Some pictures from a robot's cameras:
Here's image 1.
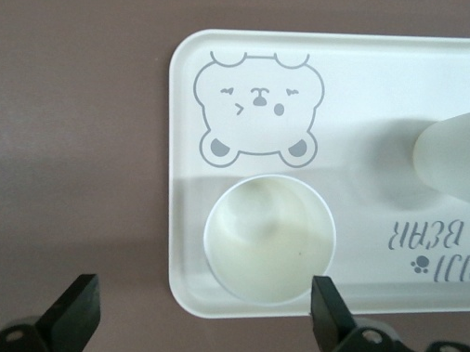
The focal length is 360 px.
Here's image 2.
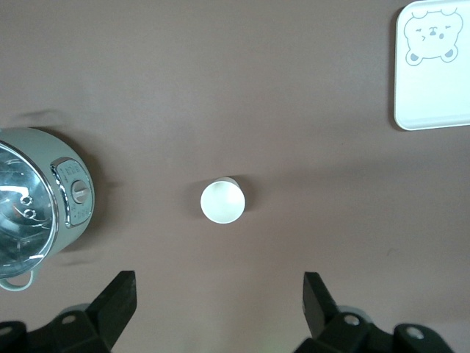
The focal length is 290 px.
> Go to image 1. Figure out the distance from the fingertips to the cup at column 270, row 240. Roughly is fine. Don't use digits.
one hundred thirty-two millimetres
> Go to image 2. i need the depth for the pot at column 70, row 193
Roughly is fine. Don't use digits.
four hundred seventy-eight millimetres
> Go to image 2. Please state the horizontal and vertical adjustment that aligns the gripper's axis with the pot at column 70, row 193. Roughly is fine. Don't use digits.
left by two hundred seventy-two millimetres, up by eleven millimetres
